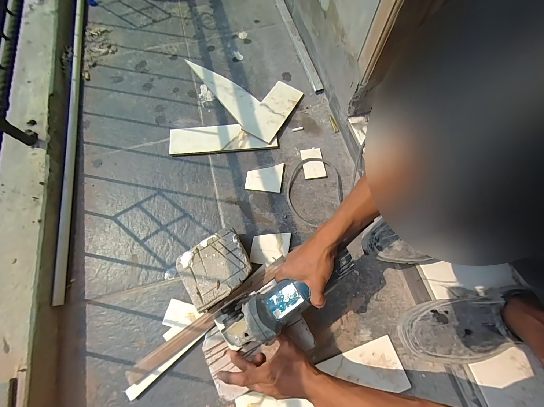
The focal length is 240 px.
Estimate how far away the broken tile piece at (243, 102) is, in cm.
73.6
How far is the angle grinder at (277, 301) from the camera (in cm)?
42.6
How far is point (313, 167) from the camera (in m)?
0.653
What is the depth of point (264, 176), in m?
0.635
